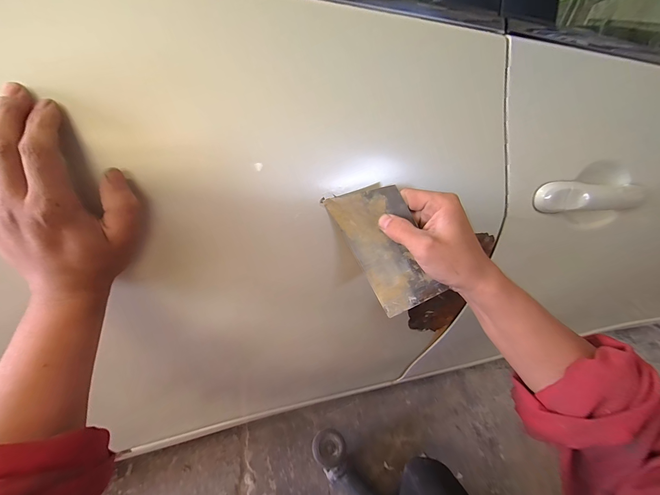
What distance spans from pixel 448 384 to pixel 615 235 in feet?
3.809

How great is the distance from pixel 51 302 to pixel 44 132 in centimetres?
13.1

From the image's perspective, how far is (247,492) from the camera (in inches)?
30.46

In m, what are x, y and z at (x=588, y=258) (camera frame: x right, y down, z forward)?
(1.370, 0.059, 1.508)

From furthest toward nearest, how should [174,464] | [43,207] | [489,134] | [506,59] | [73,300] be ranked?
[174,464] → [489,134] → [506,59] → [73,300] → [43,207]

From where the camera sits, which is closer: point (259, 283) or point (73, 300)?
point (73, 300)

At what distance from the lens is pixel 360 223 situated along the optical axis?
306mm

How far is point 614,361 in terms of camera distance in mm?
250

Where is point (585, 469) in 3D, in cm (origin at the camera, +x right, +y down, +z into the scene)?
(25.8, 22.4, 28.7)

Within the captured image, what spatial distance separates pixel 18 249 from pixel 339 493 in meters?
0.921

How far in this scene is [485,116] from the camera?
0.366m

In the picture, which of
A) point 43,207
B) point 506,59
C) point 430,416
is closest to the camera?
point 43,207

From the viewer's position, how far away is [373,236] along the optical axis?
1.002 ft

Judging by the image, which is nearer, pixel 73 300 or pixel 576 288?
pixel 73 300

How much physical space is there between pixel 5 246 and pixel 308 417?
0.916 m

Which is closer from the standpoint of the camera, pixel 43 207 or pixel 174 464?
pixel 43 207

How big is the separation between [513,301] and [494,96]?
0.250 m

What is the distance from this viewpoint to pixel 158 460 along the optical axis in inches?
32.33

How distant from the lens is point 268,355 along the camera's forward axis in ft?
2.856

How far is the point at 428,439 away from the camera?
910mm

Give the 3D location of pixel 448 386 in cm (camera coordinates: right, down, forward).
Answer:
(42.9, 50.6, 103.4)

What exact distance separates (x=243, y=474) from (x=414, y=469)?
19.60 inches

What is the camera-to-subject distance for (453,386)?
1.035 meters
